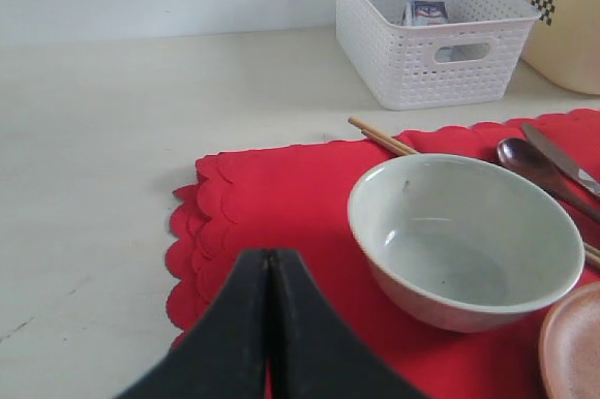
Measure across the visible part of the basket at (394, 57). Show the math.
Physical size ≈ 22.0 cm
Edges: (336, 34), (530, 28)
Apparent size = √((530 − 336)² + (34 − 28)²) = 194 px
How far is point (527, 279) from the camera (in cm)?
30.7
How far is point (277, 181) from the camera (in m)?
0.403
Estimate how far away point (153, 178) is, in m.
0.424
